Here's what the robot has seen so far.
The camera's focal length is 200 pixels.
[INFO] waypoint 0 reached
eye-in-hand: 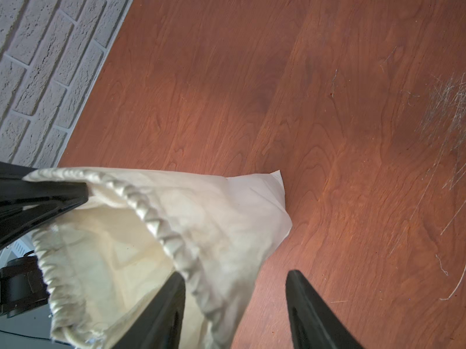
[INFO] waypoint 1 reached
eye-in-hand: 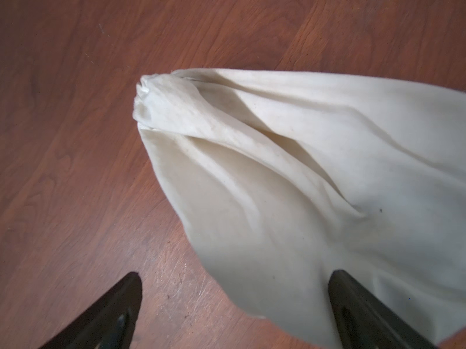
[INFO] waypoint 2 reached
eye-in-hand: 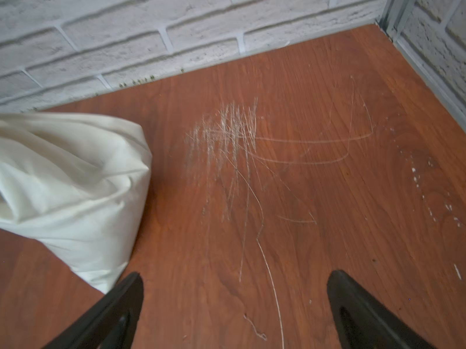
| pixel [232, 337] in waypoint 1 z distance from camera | 20.3cm. |
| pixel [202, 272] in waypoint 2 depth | 22.6cm. |
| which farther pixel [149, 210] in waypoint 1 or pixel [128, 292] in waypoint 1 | Pixel [149, 210] in waypoint 1. |
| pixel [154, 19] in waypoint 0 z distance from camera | 54.2cm. |
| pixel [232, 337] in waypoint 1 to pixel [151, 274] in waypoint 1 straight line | 10.5cm. |
